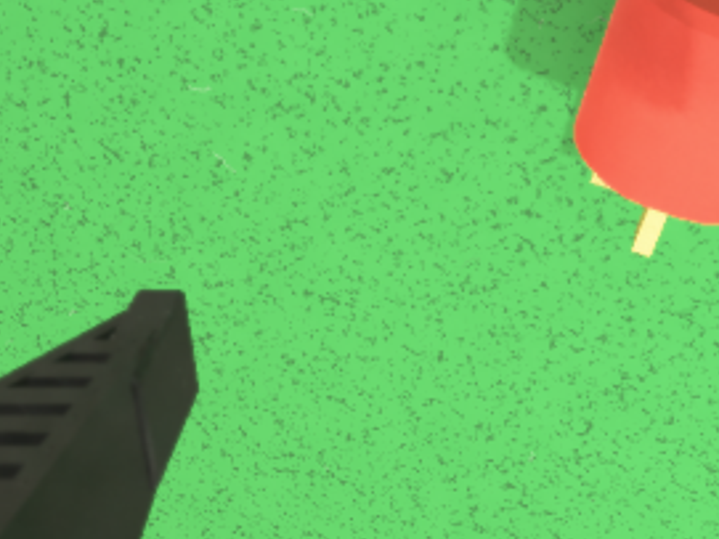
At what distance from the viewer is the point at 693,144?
0.207 metres

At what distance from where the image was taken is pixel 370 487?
1.196 feet

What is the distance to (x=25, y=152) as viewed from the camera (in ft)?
1.058

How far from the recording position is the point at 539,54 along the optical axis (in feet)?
0.839

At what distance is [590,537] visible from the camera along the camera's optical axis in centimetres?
34.9

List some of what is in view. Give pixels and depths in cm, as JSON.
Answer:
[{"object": "plug", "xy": [707, 78], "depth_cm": 19.8}]

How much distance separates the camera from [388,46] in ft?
0.876

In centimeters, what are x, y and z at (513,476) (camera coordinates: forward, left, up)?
(34.3, -4.5, -6.0)

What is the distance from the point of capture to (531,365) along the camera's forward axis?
12.37 inches

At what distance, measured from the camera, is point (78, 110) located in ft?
1.010
